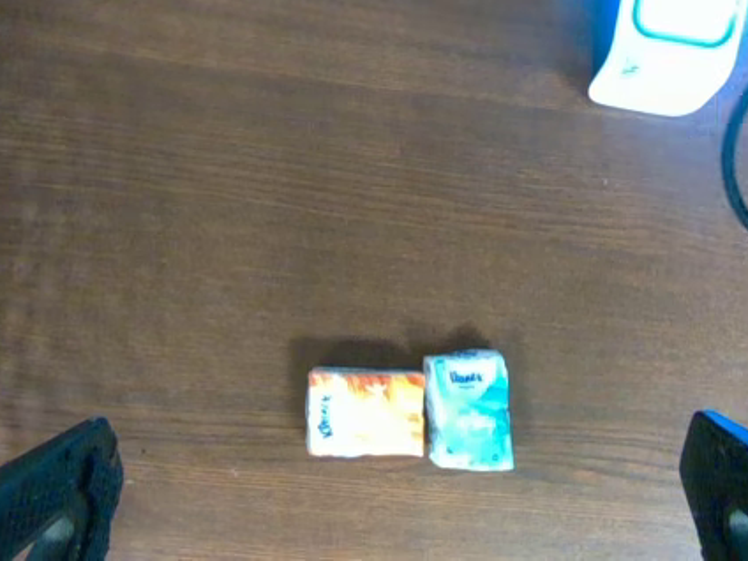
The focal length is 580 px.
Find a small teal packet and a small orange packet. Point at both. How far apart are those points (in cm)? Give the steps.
Small teal packet: pixel (466, 410), depth: about 36.3 cm
Small orange packet: pixel (367, 411), depth: about 36.1 cm
Offset in the image plane: about 6.2 cm
Depth offset = 36.3 - 36.1 = 0.2 cm
Straight-line distance = sqrt(offset in the image plane^2 + depth offset^2) = sqrt(6.2^2 + 0.2^2) = 6.2 cm
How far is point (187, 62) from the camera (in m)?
0.429
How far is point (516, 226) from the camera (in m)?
0.427
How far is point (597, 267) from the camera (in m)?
0.427
